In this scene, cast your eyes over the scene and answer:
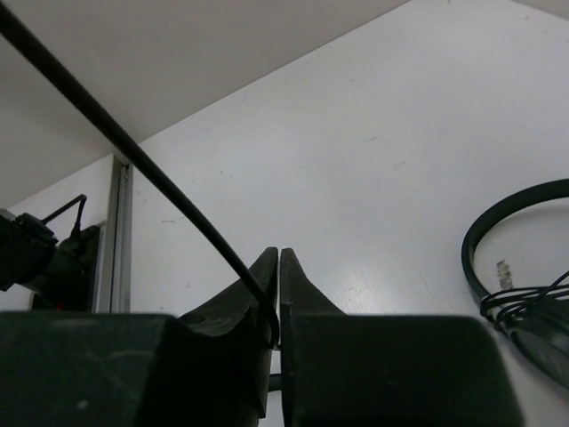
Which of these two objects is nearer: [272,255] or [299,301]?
[299,301]

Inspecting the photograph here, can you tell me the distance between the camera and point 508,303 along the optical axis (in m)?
0.26

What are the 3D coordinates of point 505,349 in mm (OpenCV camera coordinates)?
(167, 108, 270)

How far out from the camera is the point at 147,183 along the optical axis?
591 mm

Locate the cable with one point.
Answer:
(133, 147)

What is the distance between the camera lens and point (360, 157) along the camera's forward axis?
0.45 meters

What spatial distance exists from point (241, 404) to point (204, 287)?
361 millimetres

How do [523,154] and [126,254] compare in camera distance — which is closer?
[523,154]

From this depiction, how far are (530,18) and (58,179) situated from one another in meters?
0.87

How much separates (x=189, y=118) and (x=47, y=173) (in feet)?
0.99

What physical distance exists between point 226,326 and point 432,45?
60.5cm

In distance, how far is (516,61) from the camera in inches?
18.13

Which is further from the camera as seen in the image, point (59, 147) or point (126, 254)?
point (59, 147)

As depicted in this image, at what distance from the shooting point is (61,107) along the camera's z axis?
1.992ft

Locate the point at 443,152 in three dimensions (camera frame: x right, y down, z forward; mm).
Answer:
(178, -69, 411)

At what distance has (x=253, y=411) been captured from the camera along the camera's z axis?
77 millimetres

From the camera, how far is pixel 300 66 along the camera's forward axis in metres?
0.65

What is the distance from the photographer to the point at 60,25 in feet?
1.74
